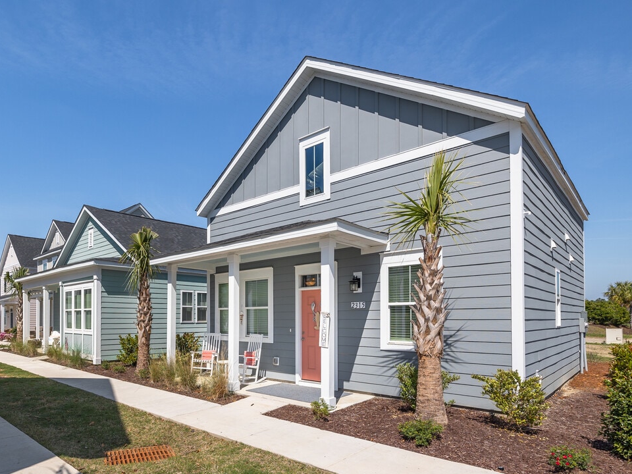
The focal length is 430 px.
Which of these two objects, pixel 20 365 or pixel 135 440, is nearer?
pixel 135 440

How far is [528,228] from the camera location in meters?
7.52

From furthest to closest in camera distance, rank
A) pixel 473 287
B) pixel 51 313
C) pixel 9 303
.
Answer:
1. pixel 9 303
2. pixel 51 313
3. pixel 473 287

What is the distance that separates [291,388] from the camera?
9.55 metres

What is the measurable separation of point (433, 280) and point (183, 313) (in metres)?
13.1

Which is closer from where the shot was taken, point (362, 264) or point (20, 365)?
point (362, 264)

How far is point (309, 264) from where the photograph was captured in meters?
10.1

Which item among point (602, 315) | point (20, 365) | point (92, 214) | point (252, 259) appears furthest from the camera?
point (602, 315)

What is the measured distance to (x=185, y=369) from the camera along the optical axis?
32.8 feet

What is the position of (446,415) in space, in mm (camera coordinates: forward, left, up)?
(6414, -1935, -2645)

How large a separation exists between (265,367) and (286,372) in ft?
2.55

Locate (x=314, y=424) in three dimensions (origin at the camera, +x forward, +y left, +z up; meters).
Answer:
(6.77, 0.03, -2.92)

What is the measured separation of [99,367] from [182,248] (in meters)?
6.46

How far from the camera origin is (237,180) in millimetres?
12485

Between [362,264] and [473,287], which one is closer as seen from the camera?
[473,287]

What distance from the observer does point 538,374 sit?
25.3 ft

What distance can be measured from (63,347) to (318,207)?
12.9 meters

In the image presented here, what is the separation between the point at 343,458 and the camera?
529 cm

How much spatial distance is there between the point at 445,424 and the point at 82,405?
6.77m

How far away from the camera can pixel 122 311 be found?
15897 millimetres

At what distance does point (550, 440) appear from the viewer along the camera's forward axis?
583cm

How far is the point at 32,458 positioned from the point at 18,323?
19245 millimetres

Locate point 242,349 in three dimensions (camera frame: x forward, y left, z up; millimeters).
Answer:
(11616, 1957, -3011)
